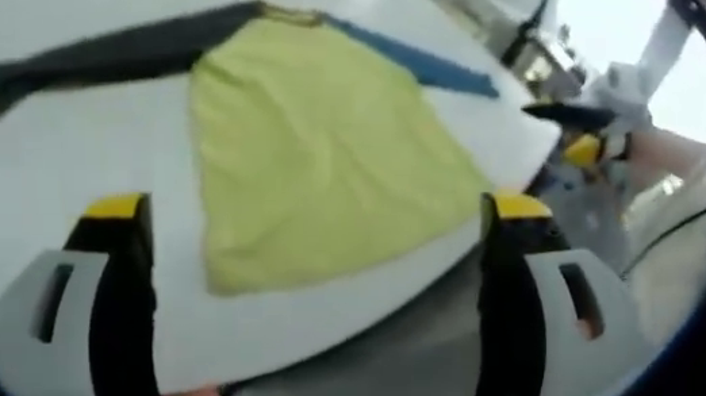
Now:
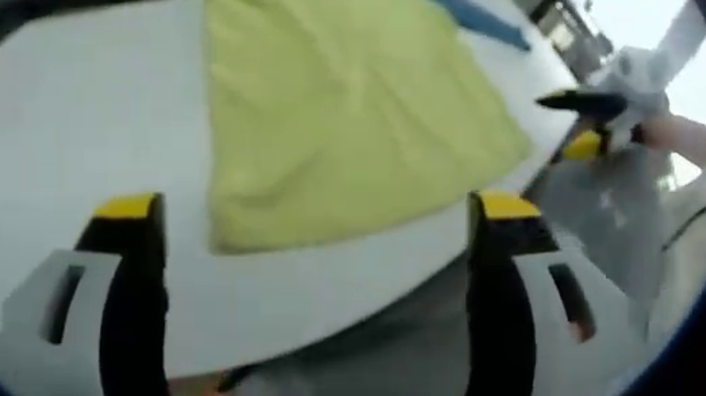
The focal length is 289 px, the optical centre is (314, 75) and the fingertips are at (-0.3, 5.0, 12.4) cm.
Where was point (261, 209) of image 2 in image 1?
[244, 260]
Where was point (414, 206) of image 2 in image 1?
[377, 253]
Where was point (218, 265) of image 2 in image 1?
[211, 304]
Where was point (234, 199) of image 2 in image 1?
[221, 252]
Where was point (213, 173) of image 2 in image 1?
[203, 234]
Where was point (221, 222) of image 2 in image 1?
[213, 270]
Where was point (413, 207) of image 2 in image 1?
[375, 254]
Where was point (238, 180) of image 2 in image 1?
[224, 238]
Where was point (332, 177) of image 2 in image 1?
[303, 234]
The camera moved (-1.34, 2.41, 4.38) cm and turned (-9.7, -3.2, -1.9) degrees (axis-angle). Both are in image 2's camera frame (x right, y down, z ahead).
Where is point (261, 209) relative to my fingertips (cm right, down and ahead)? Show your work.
In image 1: (244, 260)
Lens distortion: too large to triangulate
Depth by eye ~ 15.6 cm
Right of the camera ~ -3.1 cm
Down from the camera ~ 7.9 cm
From the fingertips = (right, down, depth) - fingertips = (-3.1, 7.9, 15.6) - (-0.3, 5.0, 12.4) = (-2.8, 2.9, 3.2) cm
Between the fingers? no
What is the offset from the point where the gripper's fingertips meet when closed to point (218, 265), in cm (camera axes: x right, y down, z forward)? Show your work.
In image 1: (211, 304)
Lens distortion: too large to triangulate
Depth by eye ~ 13.0 cm
Right of the camera ~ -5.4 cm
Down from the camera ~ 10.7 cm
From the fingertips = (right, down, depth) - fingertips = (-5.4, 10.7, 13.0) - (-0.3, 5.0, 12.4) = (-5.1, 5.7, 0.6) cm
Between the fingers? no
